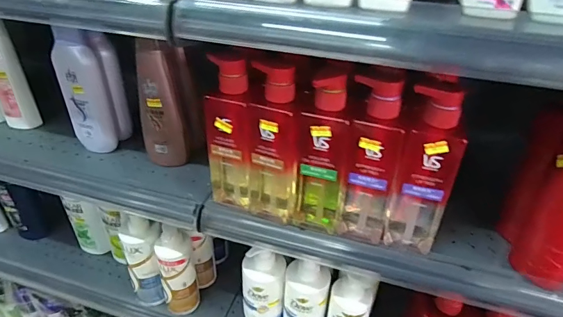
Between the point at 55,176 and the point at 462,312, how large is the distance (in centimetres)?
68.6

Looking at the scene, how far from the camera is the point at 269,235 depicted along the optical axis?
56.9 cm

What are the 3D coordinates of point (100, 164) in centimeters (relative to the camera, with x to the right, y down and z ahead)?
(-30.6, 1.0, 65.5)

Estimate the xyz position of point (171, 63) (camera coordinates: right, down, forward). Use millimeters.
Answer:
(-165, -142, 579)

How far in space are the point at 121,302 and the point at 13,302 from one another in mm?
376

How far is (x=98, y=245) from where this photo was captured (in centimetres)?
88.4

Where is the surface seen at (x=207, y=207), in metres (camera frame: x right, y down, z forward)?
(-0.109, 0.072, 0.568)

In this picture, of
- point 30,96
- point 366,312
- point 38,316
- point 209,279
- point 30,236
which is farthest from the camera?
point 38,316

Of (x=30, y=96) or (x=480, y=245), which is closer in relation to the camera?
(x=480, y=245)

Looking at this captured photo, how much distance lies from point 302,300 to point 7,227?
779mm

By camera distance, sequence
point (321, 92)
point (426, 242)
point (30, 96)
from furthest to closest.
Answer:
1. point (30, 96)
2. point (426, 242)
3. point (321, 92)

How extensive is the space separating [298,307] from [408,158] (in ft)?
1.14

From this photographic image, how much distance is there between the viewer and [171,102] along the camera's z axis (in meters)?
0.59

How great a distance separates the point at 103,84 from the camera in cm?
61.3

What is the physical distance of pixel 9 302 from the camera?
1.03 metres

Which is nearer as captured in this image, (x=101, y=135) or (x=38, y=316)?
(x=101, y=135)

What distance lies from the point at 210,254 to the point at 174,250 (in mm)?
136

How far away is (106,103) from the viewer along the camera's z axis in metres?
0.63

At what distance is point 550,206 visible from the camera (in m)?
0.45

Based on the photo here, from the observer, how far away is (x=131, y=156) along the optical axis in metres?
0.67

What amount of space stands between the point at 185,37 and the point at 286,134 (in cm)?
15.6

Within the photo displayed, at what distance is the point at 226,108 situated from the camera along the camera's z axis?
47.5 centimetres

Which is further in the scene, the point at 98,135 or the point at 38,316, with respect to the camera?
the point at 38,316
